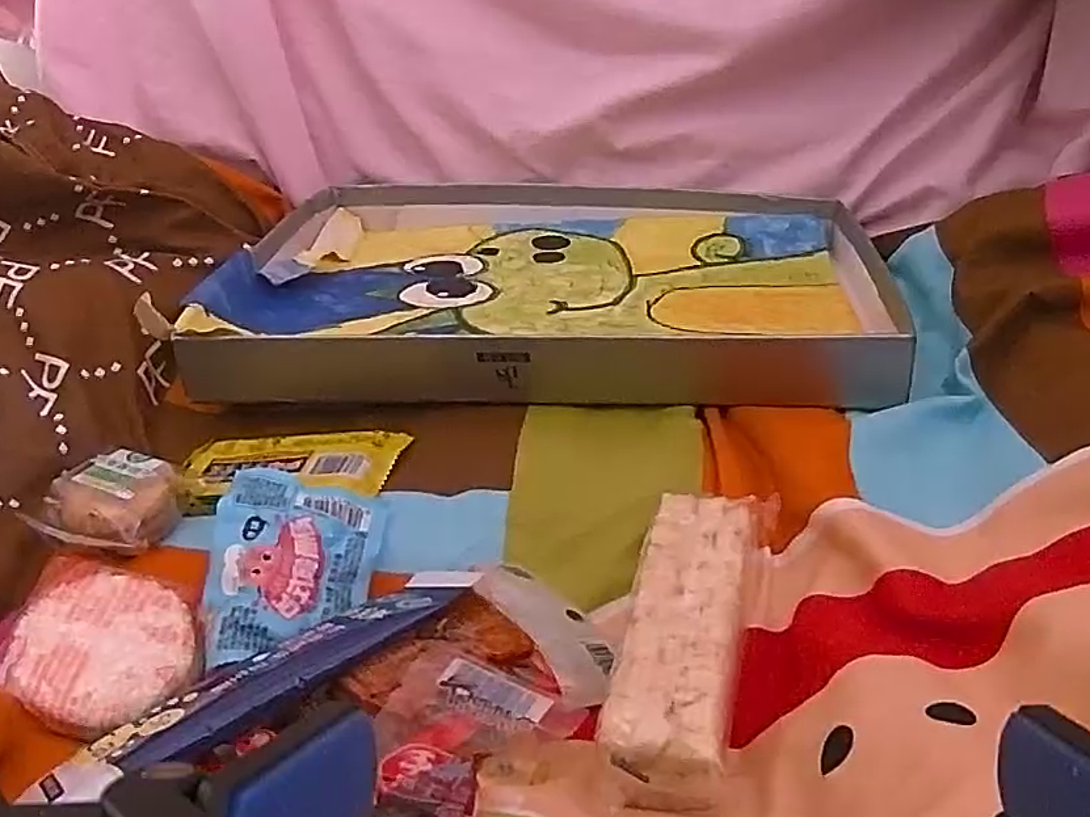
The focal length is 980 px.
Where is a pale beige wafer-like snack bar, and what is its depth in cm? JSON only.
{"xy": [666, 706], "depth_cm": 27.0}
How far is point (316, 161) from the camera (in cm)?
60.7
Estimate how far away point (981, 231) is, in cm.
46.7
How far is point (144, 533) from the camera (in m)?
0.339
